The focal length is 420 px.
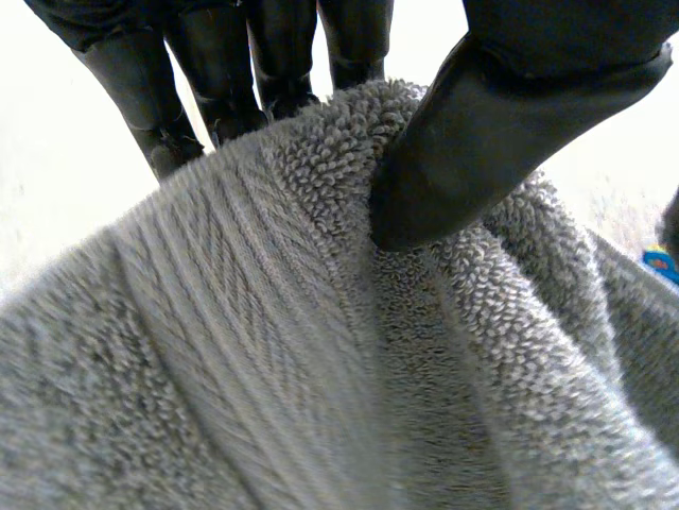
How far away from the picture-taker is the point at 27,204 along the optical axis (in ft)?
1.81

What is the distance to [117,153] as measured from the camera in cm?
61.8

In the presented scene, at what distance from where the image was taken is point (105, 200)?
1.961 ft

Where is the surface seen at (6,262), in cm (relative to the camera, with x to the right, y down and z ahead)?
(-42.8, 0.6, 52.9)

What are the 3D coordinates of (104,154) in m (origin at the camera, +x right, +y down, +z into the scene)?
(-0.347, -0.153, 0.609)

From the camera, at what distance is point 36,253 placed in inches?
21.49

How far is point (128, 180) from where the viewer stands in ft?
2.03

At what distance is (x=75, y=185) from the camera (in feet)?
1.92

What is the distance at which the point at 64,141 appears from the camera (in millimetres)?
586

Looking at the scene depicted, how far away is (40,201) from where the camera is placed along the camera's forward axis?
561 millimetres

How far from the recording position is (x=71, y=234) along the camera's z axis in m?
0.57

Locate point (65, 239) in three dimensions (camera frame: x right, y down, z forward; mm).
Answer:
(-377, -26, 565)
